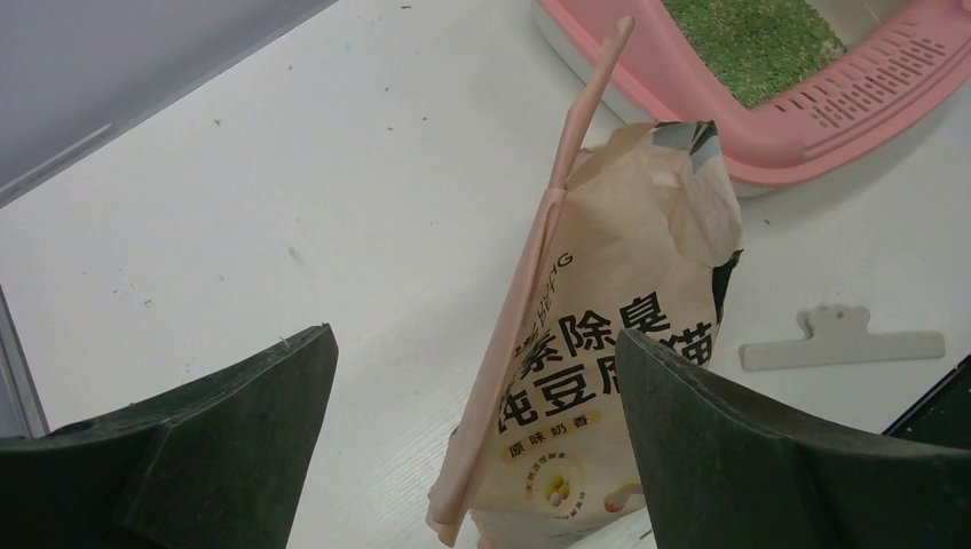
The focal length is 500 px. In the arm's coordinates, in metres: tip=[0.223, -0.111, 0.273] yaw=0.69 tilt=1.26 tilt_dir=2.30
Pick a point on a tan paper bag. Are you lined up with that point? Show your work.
Tan paper bag: at (629, 260)
Going straight down, the gripper lands at: (481, 343)
Error right in the image ≈ 0.055 m
Error up in the image ≈ 0.045 m
Image right, in the arm's axes = (cos(yaw), sin(yaw)) = (cos(0.69), sin(0.69)) = (0.771, 0.637)
Image up, in the arm's axes = (-sin(yaw), cos(yaw)) = (-0.637, 0.771)
Move = error right · image right + error up · image up = 0.055 · (0.771, 0.637) + 0.045 · (-0.637, 0.771) = (0.014, 0.070) m
New position = tip + move = (0.223, -0.111) + (0.014, 0.070) = (0.237, -0.041) m
Length of the move = √(0.014² + 0.070²) = 0.071 m
Lined up (within 0.02 m)? 0.071 ≥ 0.02, so no
